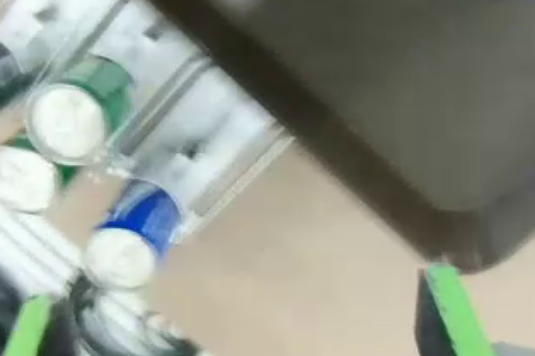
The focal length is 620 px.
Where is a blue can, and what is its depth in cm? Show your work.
Position in the image: (130, 241)
Edges: (104, 220), (162, 256)
Apparent span = √((162 − 104)² + (256 − 220)²) = 68 px
Physical span ≈ 4.5 cm
Distance from the camera = focal length × physical span / apparent span = 620 × 4.5 / 68 = 41.0 cm
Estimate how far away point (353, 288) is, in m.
0.552
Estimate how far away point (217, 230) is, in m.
0.538
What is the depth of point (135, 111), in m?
0.493
